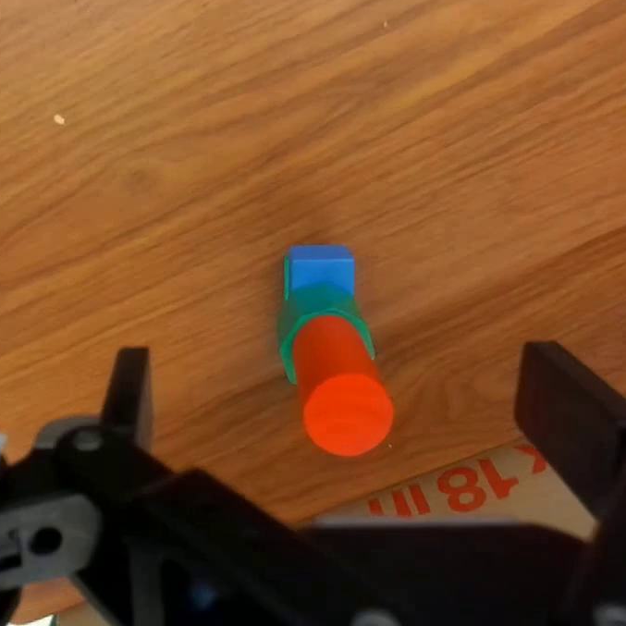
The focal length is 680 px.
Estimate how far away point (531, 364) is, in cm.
15.6
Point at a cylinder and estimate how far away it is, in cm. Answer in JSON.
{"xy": [348, 410], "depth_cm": 23.3}
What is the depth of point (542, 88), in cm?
33.0
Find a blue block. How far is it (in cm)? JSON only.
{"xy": [319, 263], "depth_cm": 31.7}
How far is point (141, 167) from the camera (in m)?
0.352
